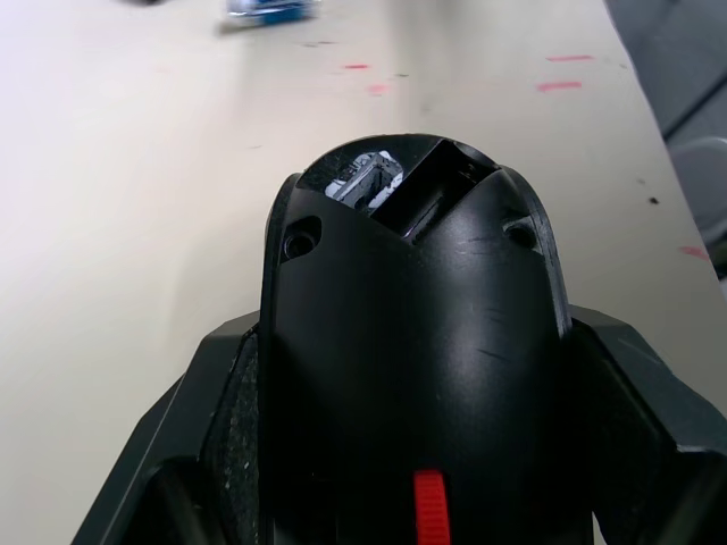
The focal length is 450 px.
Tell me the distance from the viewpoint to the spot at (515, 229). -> 90 mm.
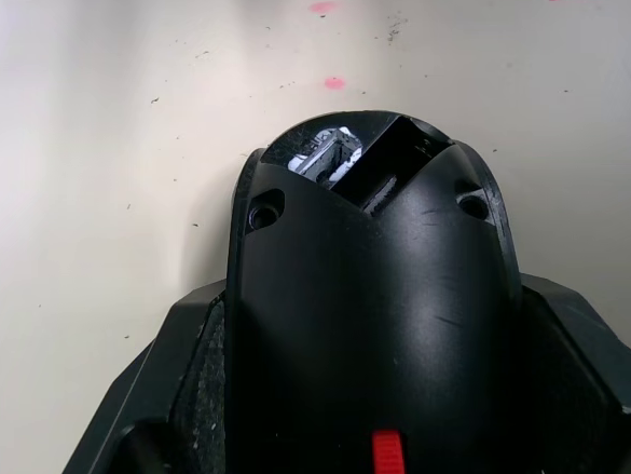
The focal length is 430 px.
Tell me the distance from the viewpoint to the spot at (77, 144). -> 136 mm.
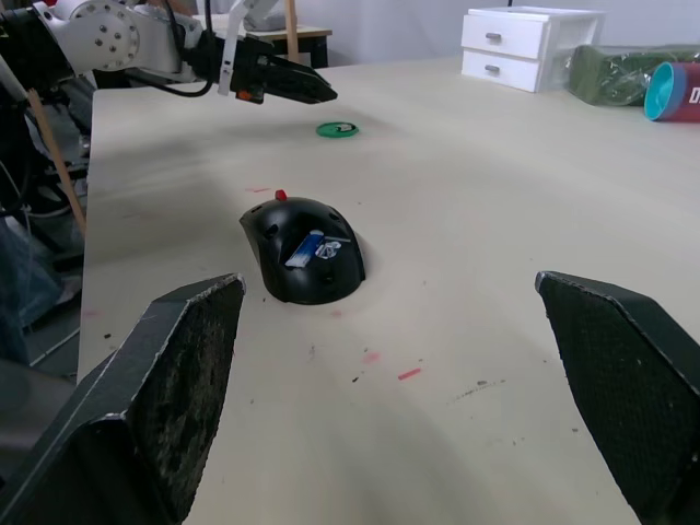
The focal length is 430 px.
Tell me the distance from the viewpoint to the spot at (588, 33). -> 636 mm.
